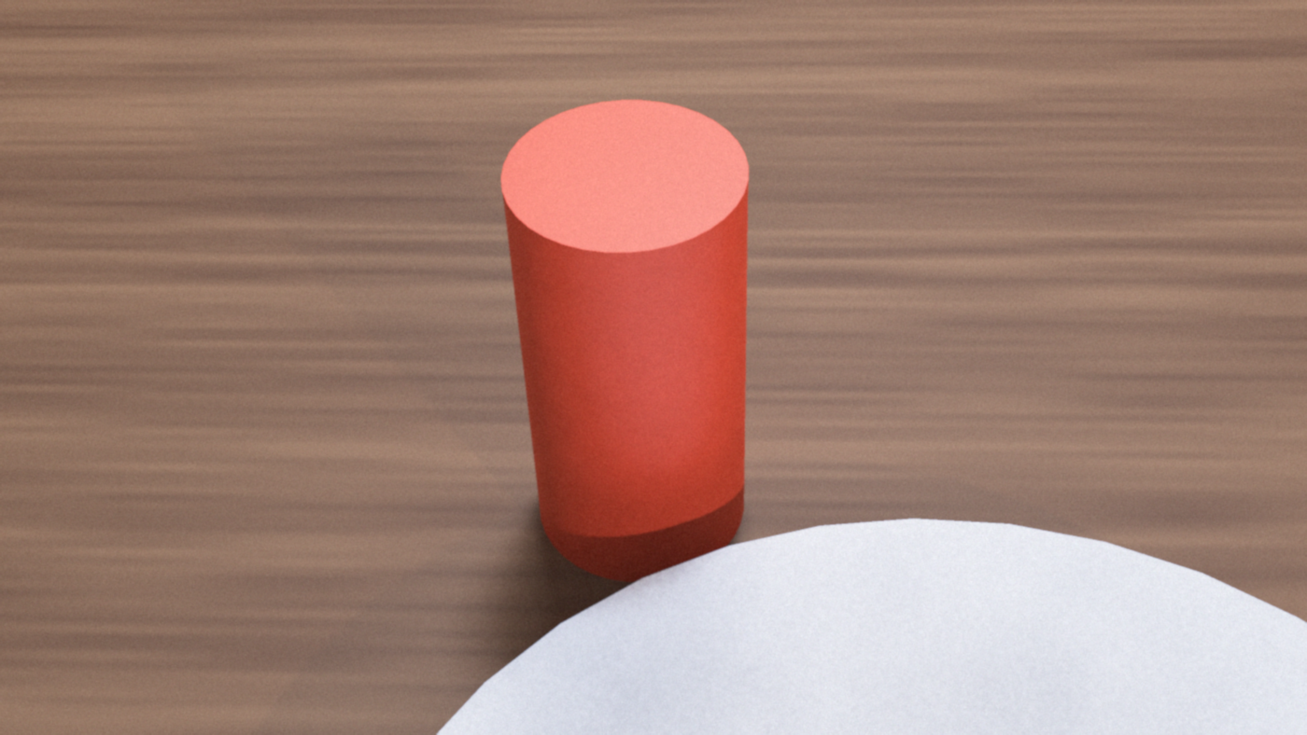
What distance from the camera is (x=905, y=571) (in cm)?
23.1

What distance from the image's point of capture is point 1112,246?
303mm

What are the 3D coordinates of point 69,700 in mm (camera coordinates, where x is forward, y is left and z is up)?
(239, 84, -48)

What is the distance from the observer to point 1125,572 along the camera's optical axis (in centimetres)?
22.8

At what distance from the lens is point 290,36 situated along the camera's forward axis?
361mm

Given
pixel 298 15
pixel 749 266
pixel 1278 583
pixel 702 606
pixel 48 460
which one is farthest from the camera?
pixel 298 15

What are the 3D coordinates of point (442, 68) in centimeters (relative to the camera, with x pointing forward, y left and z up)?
(35.0, 4.4, 6.3)

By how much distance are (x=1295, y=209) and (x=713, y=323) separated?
144 millimetres

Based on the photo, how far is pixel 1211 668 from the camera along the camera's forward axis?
220 mm

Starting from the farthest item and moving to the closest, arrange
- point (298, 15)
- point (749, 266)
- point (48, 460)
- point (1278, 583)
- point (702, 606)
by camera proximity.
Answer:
point (298, 15), point (749, 266), point (48, 460), point (1278, 583), point (702, 606)

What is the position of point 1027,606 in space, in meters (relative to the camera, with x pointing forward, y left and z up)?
(0.228, -0.051, -0.033)

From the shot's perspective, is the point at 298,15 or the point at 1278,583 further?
the point at 298,15

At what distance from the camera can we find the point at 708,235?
0.685ft

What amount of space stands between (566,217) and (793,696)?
0.07 meters

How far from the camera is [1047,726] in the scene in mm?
221

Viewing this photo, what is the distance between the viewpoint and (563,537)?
25.2cm

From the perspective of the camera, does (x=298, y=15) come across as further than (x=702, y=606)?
Yes

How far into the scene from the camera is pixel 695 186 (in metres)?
0.21

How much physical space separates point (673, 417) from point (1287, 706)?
88 millimetres

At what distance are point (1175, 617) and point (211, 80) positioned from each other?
8.89 inches

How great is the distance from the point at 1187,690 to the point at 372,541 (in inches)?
4.76

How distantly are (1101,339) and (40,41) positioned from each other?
0.23 meters
